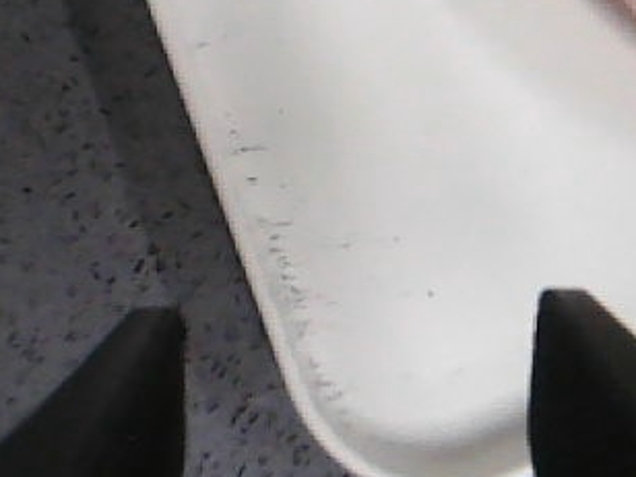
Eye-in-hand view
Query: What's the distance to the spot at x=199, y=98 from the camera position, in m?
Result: Around 0.211 m.
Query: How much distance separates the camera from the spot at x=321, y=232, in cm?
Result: I'd say 21.6 cm.
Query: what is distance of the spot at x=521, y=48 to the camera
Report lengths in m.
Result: 0.225 m.
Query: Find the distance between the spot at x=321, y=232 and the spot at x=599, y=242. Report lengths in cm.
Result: That's roughly 6.1 cm.
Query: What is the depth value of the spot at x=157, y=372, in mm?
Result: 105 mm or so.
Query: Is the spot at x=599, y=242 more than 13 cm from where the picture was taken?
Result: Yes
